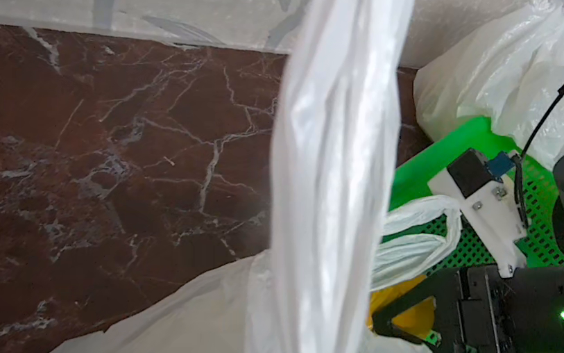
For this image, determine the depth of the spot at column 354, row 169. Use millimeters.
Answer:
around 74 millimeters
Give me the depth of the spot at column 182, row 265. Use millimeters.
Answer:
around 402 millimeters
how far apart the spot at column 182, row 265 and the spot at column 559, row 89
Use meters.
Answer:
around 0.408 meters
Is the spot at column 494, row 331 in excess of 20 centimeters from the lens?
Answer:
yes
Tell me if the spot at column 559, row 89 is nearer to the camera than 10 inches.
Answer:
no
